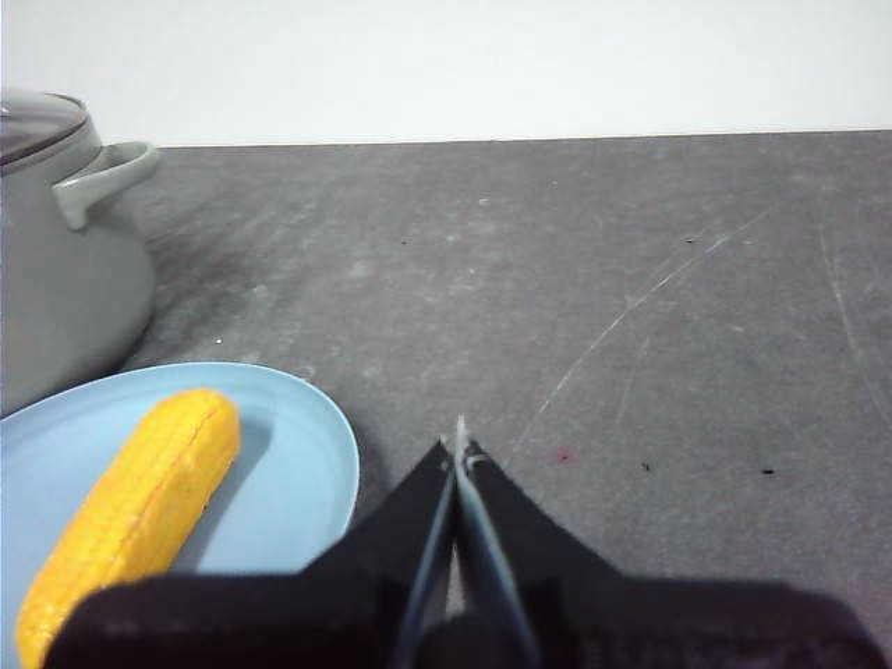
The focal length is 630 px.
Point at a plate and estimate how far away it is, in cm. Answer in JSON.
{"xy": [286, 481], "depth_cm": 29.3}
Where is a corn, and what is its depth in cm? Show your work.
Pixel: (140, 516)
Endpoints: (83, 504), (170, 564)
Size in the image = √((170 − 83)² + (564 − 504)²) = 106 px
Actual size ≈ 4.0 cm
Distance = focal length × actual size ÷ size in the image = 630 × 4.0 ÷ 106 = 23.8 cm
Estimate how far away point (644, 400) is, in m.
0.332
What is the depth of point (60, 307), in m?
0.320
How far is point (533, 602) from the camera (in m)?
0.068
